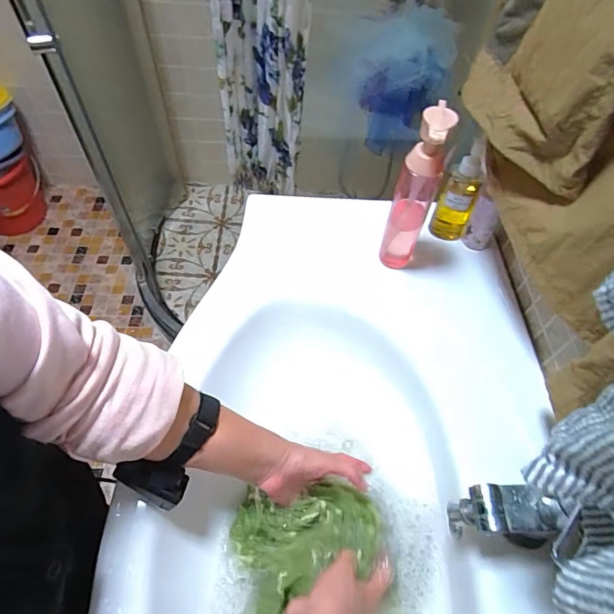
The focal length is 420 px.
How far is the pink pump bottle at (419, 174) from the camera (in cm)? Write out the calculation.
Opposite edges: (445, 100), (391, 269)
Actual size ≈ 23.6 cm
Size in the image = √((445 - 391)² + (269 - 100)²) = 177 px
Depth = focal length × actual size / size in the image = 420 × 23.6 / 177 = 56.0 cm
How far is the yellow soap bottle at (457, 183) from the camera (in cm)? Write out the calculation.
Opposite edges: (480, 137), (442, 240)
Actual size ≈ 16.5 cm
Size in the image = √((480 - 442)² + (240 - 137)²) = 110 px
Depth = focal length × actual size / size in the image = 420 × 16.5 / 110 = 63.0 cm
